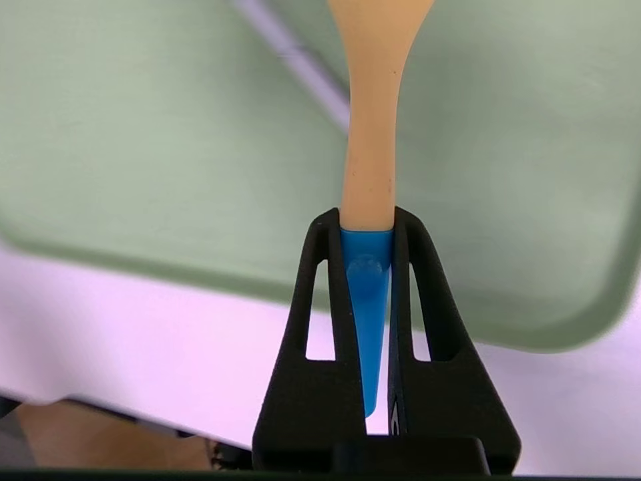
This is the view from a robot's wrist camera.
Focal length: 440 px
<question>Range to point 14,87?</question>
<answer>~25.5 cm.</answer>
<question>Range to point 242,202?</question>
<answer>~23.3 cm.</answer>
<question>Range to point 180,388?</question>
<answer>~31.2 cm.</answer>
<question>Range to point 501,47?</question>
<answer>~16.9 cm.</answer>
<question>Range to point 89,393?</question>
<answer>~35.2 cm.</answer>
